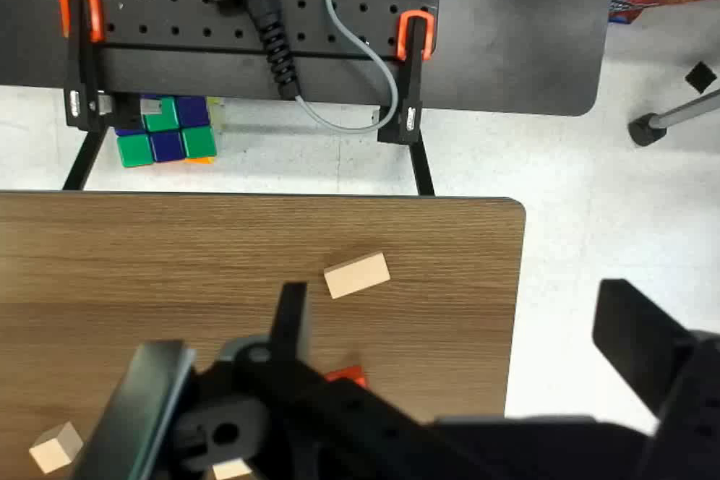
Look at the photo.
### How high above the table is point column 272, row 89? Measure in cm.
0.0

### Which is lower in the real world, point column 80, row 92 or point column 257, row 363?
point column 80, row 92

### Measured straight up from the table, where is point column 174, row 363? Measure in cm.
39.6

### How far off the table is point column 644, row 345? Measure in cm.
38.2

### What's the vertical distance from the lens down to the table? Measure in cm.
49.7

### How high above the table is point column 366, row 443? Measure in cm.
42.6

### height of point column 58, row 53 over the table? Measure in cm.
0.0

